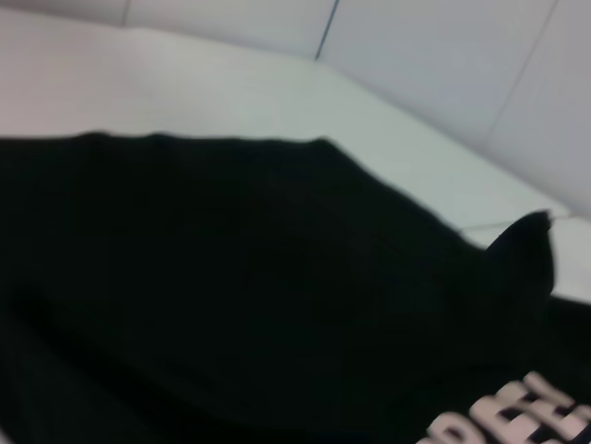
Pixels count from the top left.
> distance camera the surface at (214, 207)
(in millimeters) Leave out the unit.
510
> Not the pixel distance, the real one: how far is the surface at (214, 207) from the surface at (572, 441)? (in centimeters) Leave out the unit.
30.8
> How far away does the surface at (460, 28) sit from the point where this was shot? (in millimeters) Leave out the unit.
997
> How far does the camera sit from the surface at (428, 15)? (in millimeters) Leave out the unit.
1033
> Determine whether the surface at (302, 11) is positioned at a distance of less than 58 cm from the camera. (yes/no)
no
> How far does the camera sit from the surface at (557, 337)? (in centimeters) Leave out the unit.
50.5
